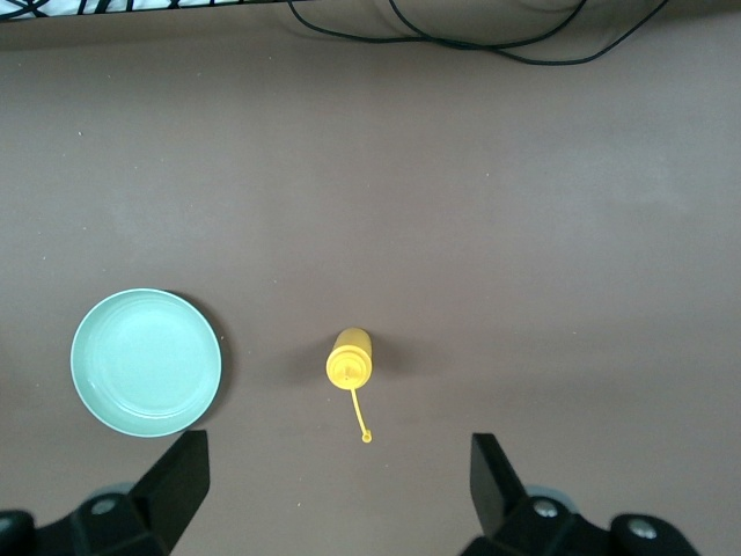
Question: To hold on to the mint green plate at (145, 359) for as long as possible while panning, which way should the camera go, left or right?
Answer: Left.

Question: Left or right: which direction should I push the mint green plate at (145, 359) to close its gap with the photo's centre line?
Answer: Right.

